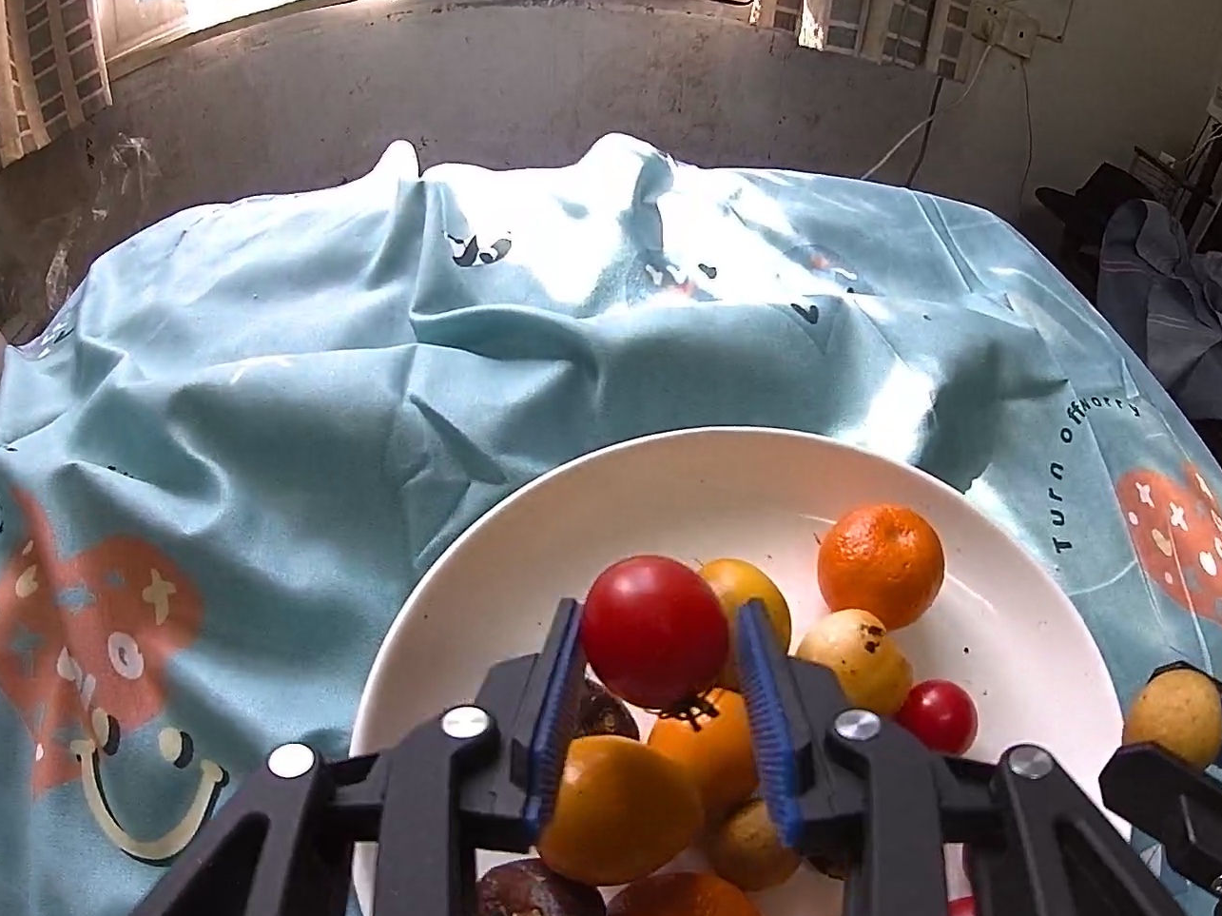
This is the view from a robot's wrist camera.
### Would the wrinkled light-blue cloth at x=277, y=395 sit on the right once the photo is rotated through 180 degrees?
yes

### If air were blown at the wrinkled light-blue cloth at x=277, y=395 from the outside inward toward the photo's middle, which way would the wrinkled light-blue cloth at x=277, y=395 be pushed, right or left?
right

